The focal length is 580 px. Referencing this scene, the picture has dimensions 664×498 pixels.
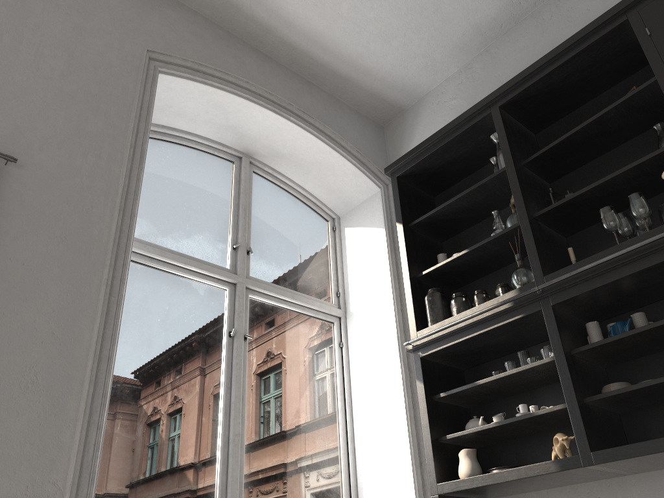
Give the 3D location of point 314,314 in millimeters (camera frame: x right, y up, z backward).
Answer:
(-124, -418, -3996)

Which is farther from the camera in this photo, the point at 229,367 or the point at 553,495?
the point at 229,367

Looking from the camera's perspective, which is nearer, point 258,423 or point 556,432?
point 556,432

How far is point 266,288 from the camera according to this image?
3.76 metres

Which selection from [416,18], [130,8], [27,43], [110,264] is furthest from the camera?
[416,18]

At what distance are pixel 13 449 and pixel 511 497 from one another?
7.53 feet

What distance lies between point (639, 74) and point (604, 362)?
1.56 m

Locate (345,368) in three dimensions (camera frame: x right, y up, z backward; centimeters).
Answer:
(9, -79, -394)

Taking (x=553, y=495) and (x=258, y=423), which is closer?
(x=553, y=495)

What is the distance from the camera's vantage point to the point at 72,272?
2434 millimetres

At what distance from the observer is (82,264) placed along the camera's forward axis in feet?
8.13

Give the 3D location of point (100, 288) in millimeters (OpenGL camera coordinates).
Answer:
(-999, -151, -2484)

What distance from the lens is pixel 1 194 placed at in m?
2.37

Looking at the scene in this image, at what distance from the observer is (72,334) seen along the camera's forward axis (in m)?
2.32

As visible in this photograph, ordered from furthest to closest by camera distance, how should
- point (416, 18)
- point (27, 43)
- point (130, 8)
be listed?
point (416, 18) > point (130, 8) > point (27, 43)

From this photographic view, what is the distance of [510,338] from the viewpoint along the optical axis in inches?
117

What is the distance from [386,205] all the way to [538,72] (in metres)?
1.48

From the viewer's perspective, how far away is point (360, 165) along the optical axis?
423cm

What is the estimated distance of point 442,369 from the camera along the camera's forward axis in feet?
10.6

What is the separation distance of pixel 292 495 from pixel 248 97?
96.3 inches

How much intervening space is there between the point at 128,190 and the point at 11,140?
0.53 m

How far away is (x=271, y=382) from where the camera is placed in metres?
3.53

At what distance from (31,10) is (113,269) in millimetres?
1421
